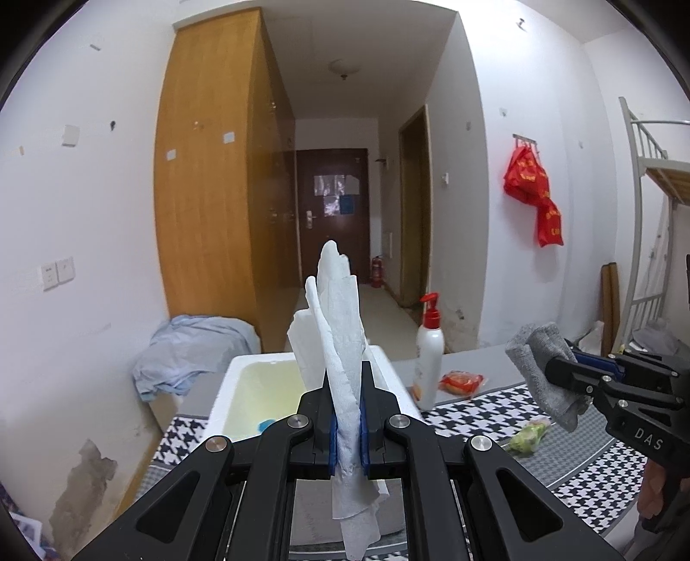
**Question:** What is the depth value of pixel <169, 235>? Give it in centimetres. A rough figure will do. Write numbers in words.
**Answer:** One hundred twenty-one centimetres.

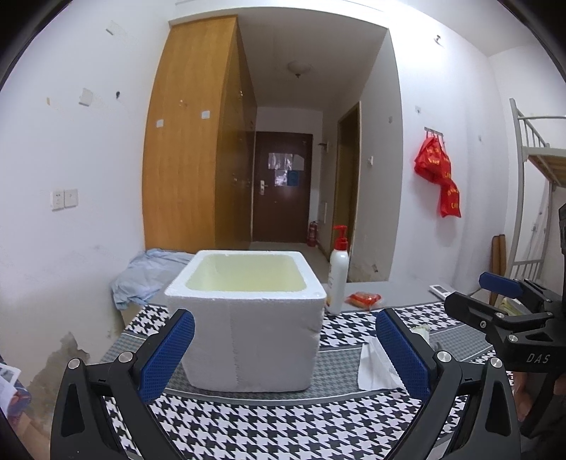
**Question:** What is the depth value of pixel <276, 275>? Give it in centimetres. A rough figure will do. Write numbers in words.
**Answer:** Thirty-eight centimetres.

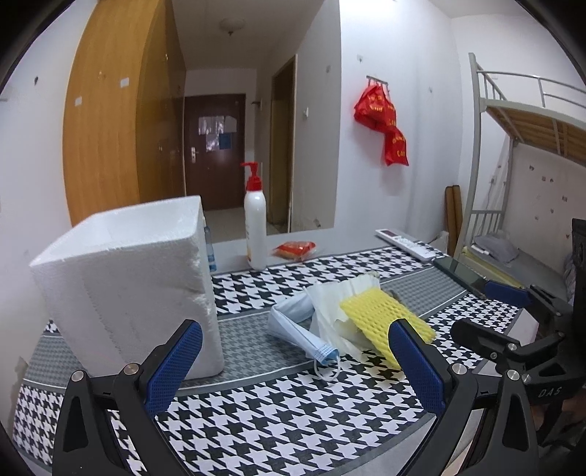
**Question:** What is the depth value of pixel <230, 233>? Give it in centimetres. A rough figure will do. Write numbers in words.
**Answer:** Two hundred seventy-four centimetres.

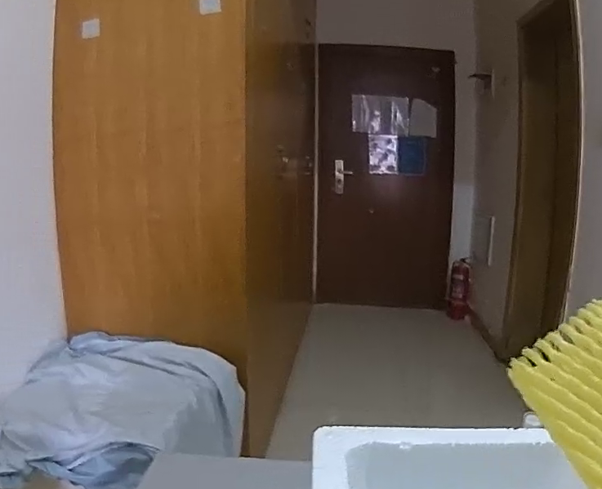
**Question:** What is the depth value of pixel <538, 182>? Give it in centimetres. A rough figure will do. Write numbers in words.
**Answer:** Two hundred fifty-nine centimetres.

